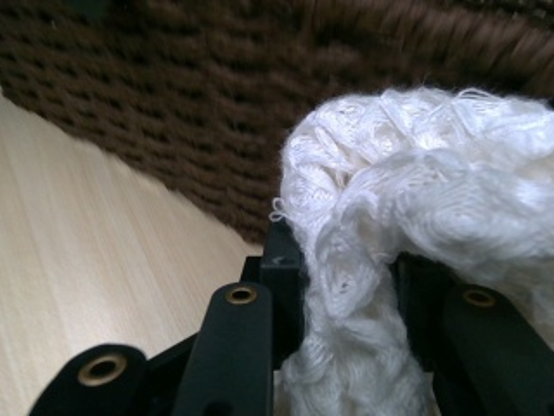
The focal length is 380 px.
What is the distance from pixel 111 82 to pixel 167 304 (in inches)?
3.83

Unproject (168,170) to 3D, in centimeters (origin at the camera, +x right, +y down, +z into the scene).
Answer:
(-5.1, -1.8, 18.4)

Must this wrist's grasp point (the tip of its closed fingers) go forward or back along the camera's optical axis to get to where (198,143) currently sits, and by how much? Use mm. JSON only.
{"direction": "forward", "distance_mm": 43}

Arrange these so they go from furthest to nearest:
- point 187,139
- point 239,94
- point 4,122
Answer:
point 4,122 → point 187,139 → point 239,94

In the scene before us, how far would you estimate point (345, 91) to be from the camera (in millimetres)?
85

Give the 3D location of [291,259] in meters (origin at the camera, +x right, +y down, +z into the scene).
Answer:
(0.003, 0.010, 0.078)

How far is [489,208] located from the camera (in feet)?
0.204

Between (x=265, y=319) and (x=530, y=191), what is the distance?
5.0 centimetres

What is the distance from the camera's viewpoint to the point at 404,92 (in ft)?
0.237

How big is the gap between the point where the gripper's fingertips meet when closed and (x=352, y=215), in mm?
37

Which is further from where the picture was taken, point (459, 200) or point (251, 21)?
point (251, 21)

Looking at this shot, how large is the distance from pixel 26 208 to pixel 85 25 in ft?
0.352

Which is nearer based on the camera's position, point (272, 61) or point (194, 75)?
point (272, 61)

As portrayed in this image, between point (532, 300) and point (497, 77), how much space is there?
41mm

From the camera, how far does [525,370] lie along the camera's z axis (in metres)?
0.049

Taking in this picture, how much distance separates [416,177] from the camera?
0.069 meters

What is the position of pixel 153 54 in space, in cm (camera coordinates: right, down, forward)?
(-4.3, -5.3, 13.2)

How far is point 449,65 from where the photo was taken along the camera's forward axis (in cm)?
7.2

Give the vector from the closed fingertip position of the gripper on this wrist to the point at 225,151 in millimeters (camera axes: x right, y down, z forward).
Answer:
(-36, -28, 36)

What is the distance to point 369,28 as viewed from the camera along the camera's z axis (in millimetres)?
83

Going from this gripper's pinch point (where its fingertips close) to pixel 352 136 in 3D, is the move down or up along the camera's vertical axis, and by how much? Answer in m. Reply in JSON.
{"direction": "up", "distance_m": 0.022}

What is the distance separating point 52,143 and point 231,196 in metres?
0.132

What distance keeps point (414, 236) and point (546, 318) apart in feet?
0.095

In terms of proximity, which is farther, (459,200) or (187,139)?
(187,139)

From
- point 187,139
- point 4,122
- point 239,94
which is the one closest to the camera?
point 239,94

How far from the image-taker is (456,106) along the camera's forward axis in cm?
6.7

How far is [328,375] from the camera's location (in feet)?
0.254
